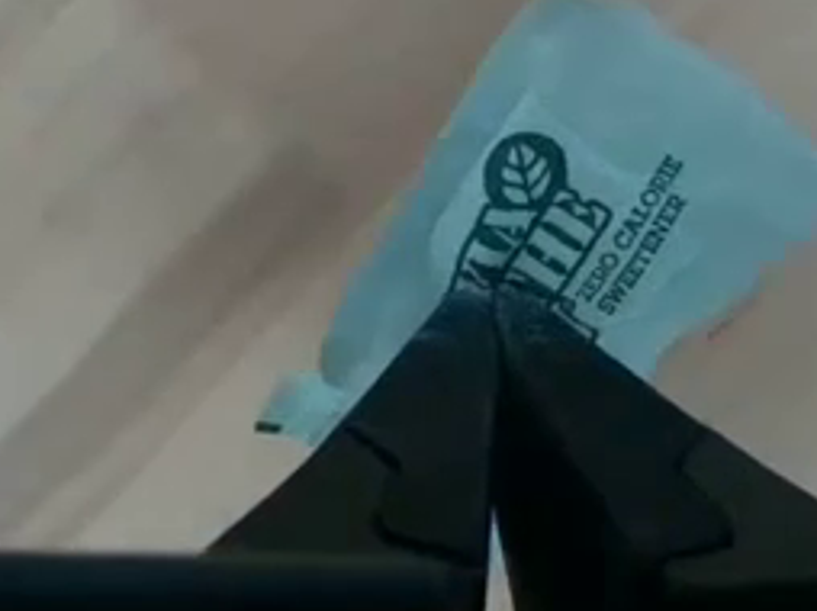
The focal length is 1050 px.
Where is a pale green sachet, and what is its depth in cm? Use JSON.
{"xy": [622, 181], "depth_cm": 11.2}
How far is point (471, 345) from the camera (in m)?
0.091
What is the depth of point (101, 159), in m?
0.124
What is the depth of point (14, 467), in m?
0.132
